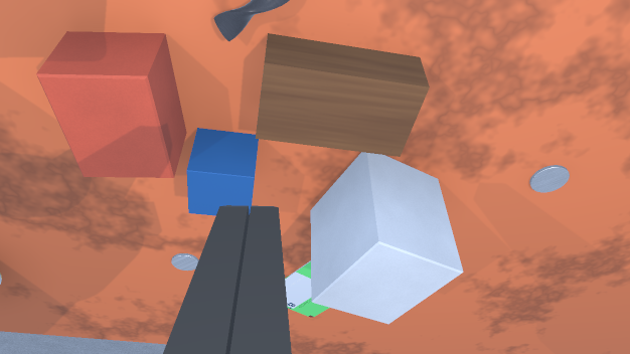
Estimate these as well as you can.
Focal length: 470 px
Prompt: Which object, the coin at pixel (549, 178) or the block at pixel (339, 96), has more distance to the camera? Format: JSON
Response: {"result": "coin"}

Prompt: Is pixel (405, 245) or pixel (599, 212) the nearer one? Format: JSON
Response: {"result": "pixel (405, 245)"}

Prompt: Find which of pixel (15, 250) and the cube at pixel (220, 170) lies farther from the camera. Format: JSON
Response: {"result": "pixel (15, 250)"}

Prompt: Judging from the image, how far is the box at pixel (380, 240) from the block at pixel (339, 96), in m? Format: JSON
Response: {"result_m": 0.067}

